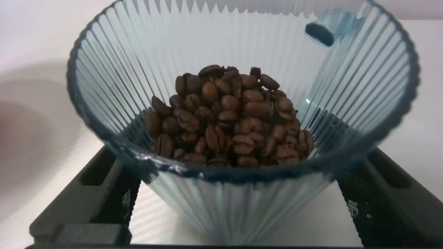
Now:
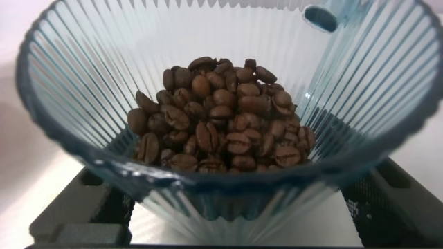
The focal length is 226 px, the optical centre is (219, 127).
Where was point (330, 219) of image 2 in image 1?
[328, 216]
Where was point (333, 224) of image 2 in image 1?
[332, 221]
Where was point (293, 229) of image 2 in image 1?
[294, 225]
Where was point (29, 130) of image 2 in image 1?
[45, 130]
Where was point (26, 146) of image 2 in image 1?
[43, 145]
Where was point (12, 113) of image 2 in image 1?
[29, 113]
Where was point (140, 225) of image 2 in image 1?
[151, 219]
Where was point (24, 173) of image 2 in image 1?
[42, 170]
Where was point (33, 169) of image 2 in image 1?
[50, 166]
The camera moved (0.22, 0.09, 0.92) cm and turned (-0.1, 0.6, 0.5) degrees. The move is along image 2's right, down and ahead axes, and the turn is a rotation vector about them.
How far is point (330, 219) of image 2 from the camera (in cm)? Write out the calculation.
In image 1: (328, 216)
Lens distortion: small
Without the rotation = (328, 216) rotated by (0.1, -0.6, -0.5) degrees = (326, 214)
Disparity in y = 214 - 219 = -5 px, too small to triangulate
Depth ≈ 12.9 cm
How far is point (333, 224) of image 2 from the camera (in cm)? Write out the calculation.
In image 1: (332, 221)
Lens distortion: small
Without the rotation = (332, 221) rotated by (0.1, -0.6, -0.5) degrees = (330, 219)
Disparity in y = 219 - 224 = -5 px, too small to triangulate
Depth ≈ 12.7 cm
